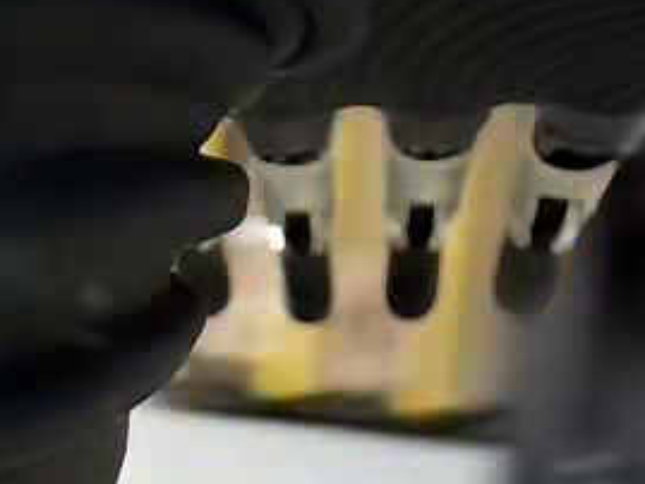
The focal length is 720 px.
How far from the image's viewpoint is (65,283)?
0.06m

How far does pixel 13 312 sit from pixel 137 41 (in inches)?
0.86

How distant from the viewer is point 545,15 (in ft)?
0.26

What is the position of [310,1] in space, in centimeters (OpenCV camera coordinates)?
(-0.1, -2.0, 6.7)

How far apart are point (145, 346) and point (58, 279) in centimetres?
1.3

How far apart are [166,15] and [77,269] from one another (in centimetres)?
2.0

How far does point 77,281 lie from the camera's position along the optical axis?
5.6 centimetres

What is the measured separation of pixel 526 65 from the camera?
0.09 m

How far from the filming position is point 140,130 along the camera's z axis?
60 millimetres

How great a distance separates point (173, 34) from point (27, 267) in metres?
0.02

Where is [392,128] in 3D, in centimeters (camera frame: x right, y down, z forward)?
(1.1, -1.7, 12.0)

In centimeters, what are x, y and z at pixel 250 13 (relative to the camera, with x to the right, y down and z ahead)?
(-0.6, -1.8, 6.4)

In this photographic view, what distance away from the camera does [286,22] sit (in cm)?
6.7

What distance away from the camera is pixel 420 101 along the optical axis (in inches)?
3.70

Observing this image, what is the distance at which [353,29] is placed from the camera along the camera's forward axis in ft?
0.24

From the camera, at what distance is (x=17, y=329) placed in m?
0.06
